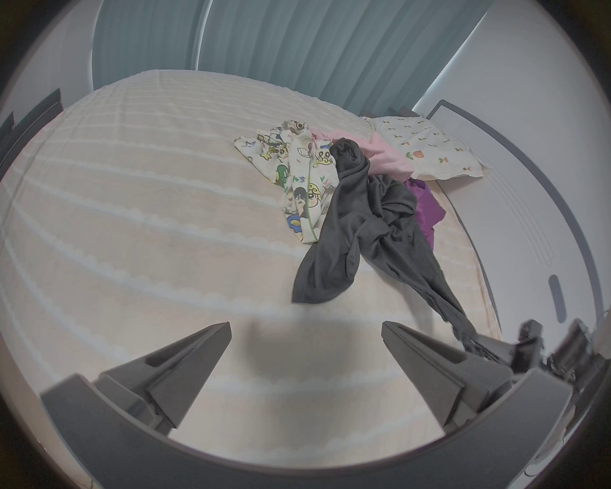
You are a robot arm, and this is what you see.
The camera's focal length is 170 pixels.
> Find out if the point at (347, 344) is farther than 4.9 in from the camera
Yes
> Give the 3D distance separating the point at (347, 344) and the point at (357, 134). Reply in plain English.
The distance separating the point at (347, 344) and the point at (357, 134) is roughly 772 mm.
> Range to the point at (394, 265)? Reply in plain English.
The distance from the camera to the point at (394, 265) is 247 mm.
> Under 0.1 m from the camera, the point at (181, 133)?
No
